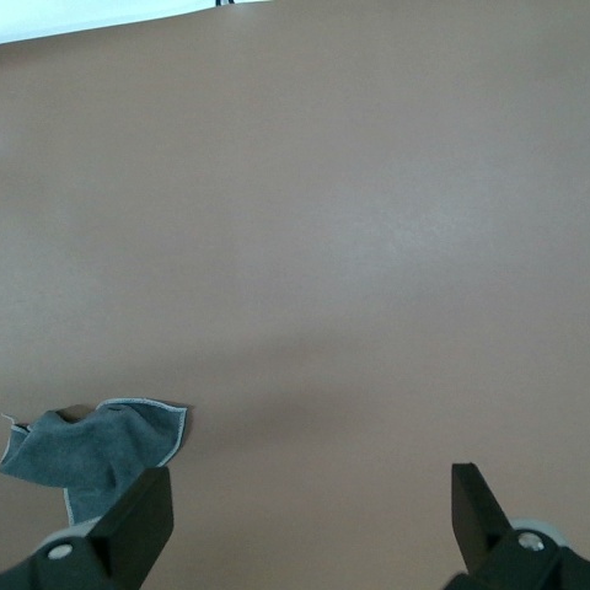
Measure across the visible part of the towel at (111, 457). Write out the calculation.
Actual size ≈ 20.8 cm
Opposite edges: (14, 476), (178, 445)
Size in pixels = √((178 − 14)² + (476 − 445)²) = 167 px
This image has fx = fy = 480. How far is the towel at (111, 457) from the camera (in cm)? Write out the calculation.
Depth = focal length × actual size ÷ size in pixels = 480 × 20.8 ÷ 167 = 59.8 cm
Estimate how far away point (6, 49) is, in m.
0.594
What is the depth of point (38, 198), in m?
0.604
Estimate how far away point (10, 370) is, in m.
0.618
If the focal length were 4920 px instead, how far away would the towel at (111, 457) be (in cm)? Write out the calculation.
Depth = focal length × actual size ÷ size in pixels = 4920 × 20.8 ÷ 167 = 612.8 cm
